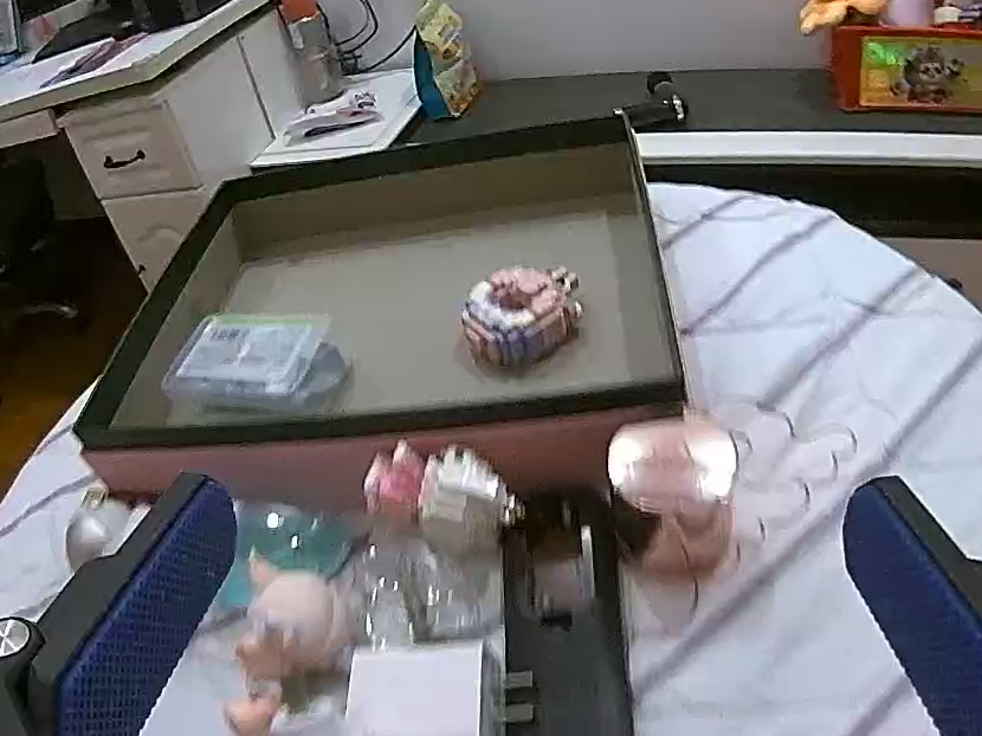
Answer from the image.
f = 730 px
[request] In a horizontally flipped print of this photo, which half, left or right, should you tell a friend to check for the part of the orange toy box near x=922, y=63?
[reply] left
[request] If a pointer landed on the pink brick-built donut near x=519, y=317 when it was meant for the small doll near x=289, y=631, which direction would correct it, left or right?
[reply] left
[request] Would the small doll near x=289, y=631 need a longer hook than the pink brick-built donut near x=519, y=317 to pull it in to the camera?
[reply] no
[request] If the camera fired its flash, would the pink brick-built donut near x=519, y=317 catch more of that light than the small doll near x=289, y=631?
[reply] no
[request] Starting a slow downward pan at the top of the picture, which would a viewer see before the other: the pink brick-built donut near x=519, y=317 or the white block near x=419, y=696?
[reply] the pink brick-built donut
